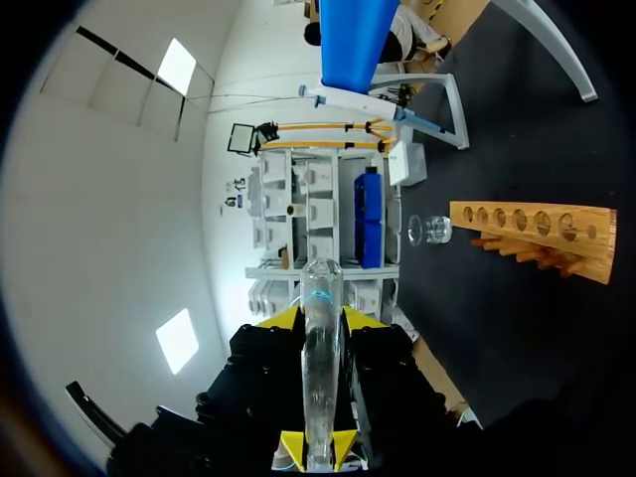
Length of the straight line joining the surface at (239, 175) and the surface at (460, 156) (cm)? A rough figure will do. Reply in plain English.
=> Going straight from the surface at (239, 175) to the surface at (460, 156) covers 246 cm.
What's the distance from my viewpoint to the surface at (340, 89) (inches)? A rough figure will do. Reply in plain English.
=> The distance between the lens and the surface at (340, 89) is 10 in.
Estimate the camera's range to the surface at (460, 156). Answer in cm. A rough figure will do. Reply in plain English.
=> The surface at (460, 156) sits 33 cm from the camera.
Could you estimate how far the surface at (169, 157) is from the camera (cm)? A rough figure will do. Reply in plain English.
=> Relative to the camera, the surface at (169, 157) sits at a depth of 169 cm.
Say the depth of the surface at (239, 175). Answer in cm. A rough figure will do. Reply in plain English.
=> Looking through the camera, the surface at (239, 175) is about 236 cm away.
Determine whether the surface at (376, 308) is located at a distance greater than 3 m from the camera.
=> No
